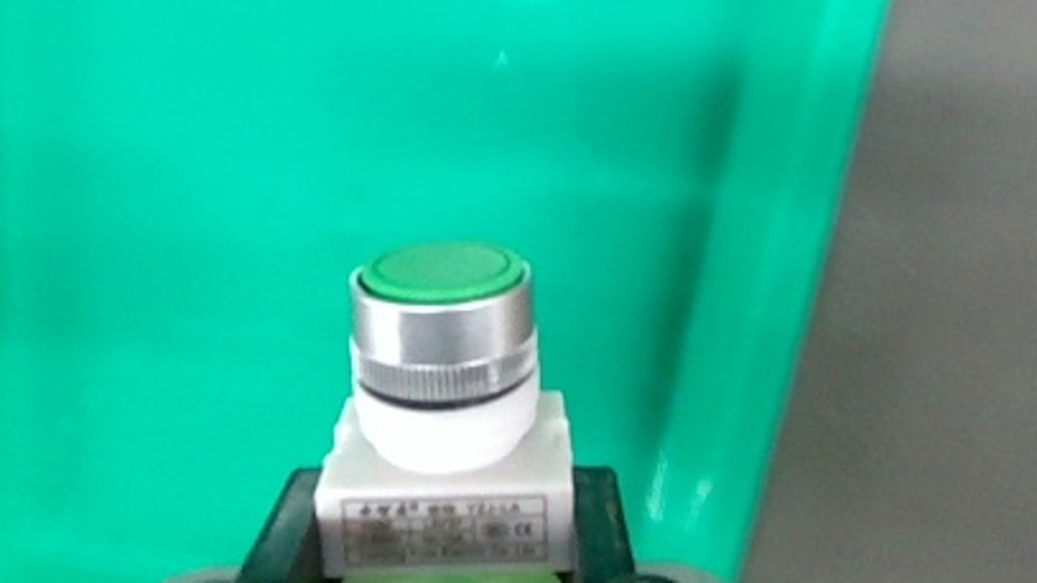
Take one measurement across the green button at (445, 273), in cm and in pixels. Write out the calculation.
True span ≈ 2.4 cm
Edge pixels: (363, 273), (526, 273)
Span in pixels = 526 - 363 = 163 px
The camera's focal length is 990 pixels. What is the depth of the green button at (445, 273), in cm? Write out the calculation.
Distance from the camera = focal length * true span / span in pixels = 990 * 2.4 / 163 = 14.6 cm
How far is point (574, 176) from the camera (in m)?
0.29
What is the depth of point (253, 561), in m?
0.13
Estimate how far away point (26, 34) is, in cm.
28.4
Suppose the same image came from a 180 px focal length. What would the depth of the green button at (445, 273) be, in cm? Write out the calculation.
Distance from the camera = focal length * true span / span in pixels = 180 * 2.4 / 163 = 2.7 cm
